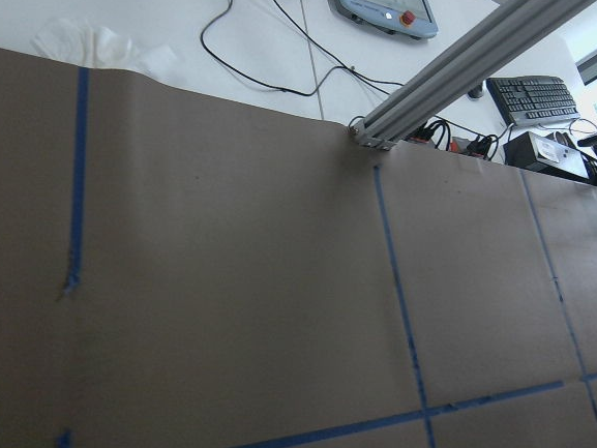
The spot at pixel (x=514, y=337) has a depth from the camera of 0.70 meters.
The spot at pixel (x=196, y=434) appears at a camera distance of 0.45 meters.
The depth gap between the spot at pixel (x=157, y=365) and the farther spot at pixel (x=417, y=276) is 0.20 meters.
